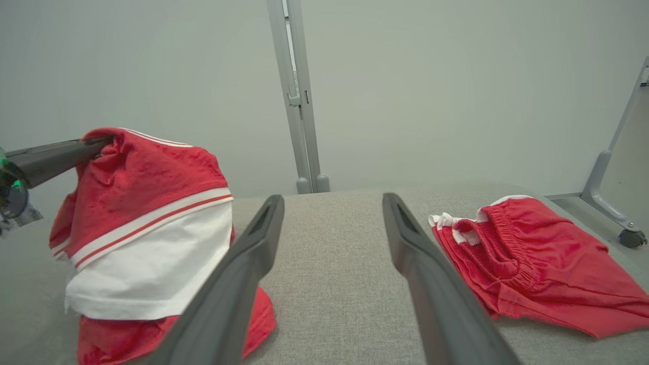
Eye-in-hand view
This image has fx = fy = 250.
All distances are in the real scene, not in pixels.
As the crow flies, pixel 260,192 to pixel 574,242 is 70.6 centimeters.
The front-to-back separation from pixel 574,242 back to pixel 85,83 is 37.1 centimeters.
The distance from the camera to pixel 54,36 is 56.5 centimeters.
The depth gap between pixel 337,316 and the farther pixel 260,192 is 55.2 centimeters.
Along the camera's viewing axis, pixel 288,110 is 67.0 centimeters out.
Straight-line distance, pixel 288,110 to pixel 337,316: 55.1 centimeters.
